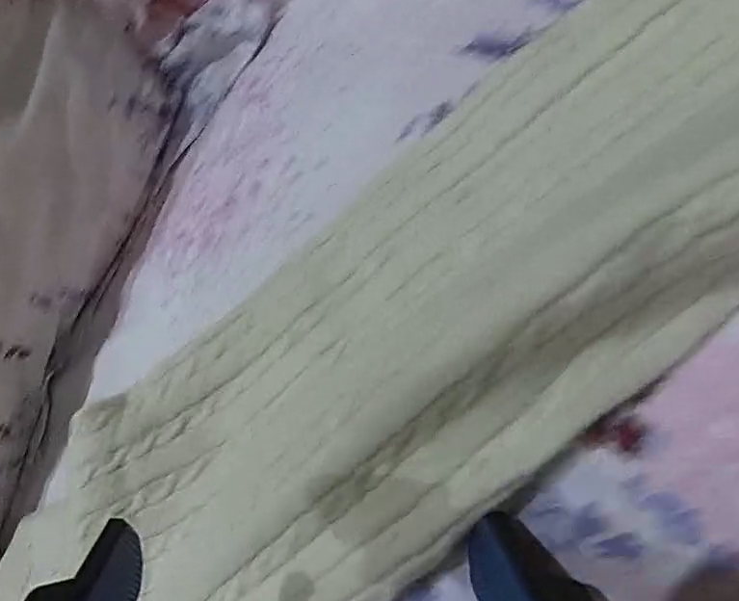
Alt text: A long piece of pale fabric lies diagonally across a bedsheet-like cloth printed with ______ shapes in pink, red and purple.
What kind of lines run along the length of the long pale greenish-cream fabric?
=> Lengthwise ribs or creases
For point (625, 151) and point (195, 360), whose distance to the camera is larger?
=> Point (195, 360).
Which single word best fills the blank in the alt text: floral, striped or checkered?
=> Floral
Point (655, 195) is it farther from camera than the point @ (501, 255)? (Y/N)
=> N.
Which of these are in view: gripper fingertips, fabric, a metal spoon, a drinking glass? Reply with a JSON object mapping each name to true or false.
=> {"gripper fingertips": true, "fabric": true, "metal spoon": false, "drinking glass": false}
